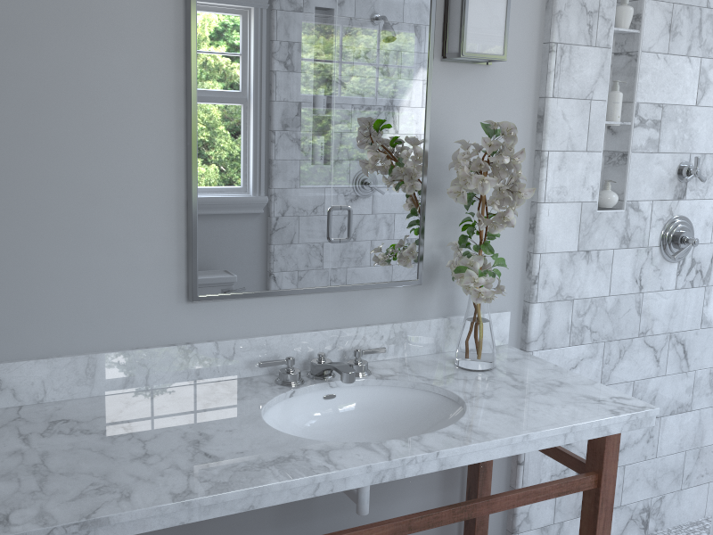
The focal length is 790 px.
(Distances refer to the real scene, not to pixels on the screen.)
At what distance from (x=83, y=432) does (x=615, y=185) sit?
4.23 meters

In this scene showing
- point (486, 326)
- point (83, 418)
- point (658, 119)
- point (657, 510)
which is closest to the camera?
point (83, 418)

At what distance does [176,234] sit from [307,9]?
0.66 m

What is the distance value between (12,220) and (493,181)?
1.15 meters

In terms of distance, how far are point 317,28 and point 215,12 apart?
27 cm

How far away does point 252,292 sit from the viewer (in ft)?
6.87

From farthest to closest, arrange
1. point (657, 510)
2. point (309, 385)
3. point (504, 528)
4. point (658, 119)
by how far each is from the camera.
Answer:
point (658, 119), point (657, 510), point (504, 528), point (309, 385)

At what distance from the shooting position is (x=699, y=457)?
4.43 meters

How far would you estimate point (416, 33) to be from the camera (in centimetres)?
219

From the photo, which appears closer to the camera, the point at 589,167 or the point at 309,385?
the point at 309,385

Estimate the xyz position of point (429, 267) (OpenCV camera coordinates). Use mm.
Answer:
(219, -1, 2375)

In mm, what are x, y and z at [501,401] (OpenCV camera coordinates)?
(371, 344, 2018)

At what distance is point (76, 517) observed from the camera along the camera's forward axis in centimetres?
137

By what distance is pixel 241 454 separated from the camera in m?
1.65

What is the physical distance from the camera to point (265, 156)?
2047 millimetres

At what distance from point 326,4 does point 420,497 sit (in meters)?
1.52

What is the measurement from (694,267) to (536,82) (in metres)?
2.78

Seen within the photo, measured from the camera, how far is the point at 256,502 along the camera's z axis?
1.52 m

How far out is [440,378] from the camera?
2187mm

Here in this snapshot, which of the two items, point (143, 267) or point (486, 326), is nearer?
point (143, 267)

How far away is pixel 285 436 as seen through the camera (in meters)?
1.75

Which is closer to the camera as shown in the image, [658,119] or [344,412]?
[344,412]

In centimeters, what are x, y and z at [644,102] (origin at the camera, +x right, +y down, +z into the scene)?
(192, -110, 524)
